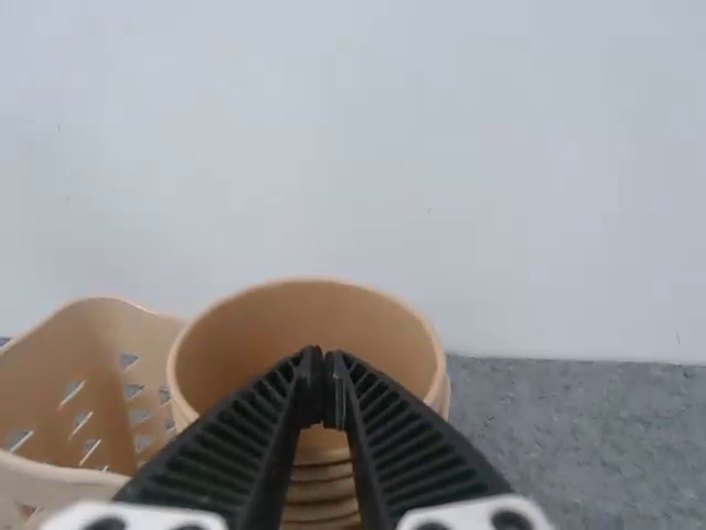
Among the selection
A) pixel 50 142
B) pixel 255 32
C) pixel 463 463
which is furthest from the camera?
pixel 50 142

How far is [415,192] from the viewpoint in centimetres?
37.7

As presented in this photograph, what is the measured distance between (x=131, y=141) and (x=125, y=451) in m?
0.22

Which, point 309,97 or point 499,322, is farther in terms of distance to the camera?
point 499,322

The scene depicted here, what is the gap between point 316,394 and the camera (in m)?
0.12

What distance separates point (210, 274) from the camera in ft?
1.35

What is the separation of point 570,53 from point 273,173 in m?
0.22

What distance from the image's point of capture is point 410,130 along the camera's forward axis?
13.90 inches

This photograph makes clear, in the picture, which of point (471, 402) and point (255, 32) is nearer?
point (255, 32)

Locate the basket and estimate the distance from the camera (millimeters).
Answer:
(66, 366), 188 millimeters

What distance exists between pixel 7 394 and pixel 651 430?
37.7 cm

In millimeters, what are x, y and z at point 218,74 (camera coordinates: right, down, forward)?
(-96, -126, 330)

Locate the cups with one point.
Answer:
(244, 332)

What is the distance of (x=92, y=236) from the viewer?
389 millimetres

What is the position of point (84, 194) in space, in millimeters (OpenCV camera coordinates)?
(-208, -53, 371)

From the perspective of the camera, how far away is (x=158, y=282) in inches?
16.24

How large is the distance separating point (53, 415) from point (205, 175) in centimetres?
21.8

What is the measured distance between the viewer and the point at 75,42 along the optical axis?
318mm

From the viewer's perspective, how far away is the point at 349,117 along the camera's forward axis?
1.139 ft
